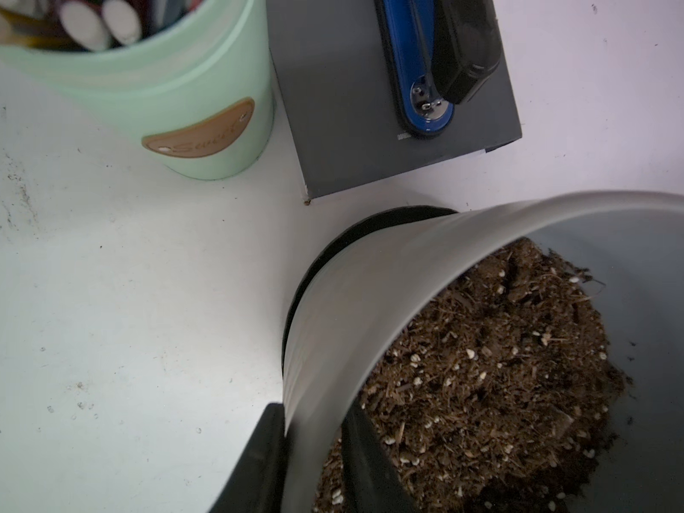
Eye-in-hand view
Of the pair the dark grey book at [345, 111] and the mint-green pencil cup at [185, 101], the one farther out is the dark grey book.
Of the pair the blue-and-black stapler at [420, 66] and the dark potting soil at [488, 377], the one farther out is the blue-and-black stapler.
Of the pair point [284, 225] and point [651, 423], the one farther out is point [284, 225].
Of the pair point [51, 69] and point [90, 429], the one farther out is point [90, 429].
Of the pair point [442, 65] and point [218, 382], the one farther out is point [218, 382].
The distance separating the dark potting soil at [488, 377] and the dark grey book at [345, 111] is roughly 17.6 cm.
Looking through the camera, point [493, 113] is about 22.5 cm away.
A string stretched from point [442, 65] to the mint-green pencil cup at [185, 101] would measure 13.9 cm.
